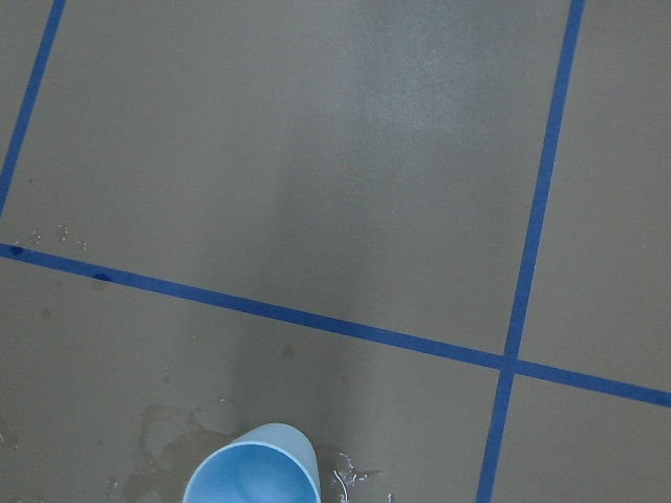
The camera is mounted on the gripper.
[request] What's the distance to the surface at (550, 228) from the camera position? Use inches. Digits only.
[reply] 13.7
[request] From the camera, how far is the surface at (630, 244)? Use inches. Digits only.
[reply] 13.6
[request] Compute the norm of the vector from the surface at (333, 28) to the surface at (630, 244). Use inches. Digits only.
[reply] 10.7
[request] Camera-to-surface at (340, 323) range? Use inches. Digits only.
[reply] 13.8
[request] How far does the surface at (214, 149) lie from the point of view of this shot? Use inches. Digits only.
[reply] 14.5
[request] Does the surface at (495, 93) lie beyond 9 inches of the camera?
[reply] yes
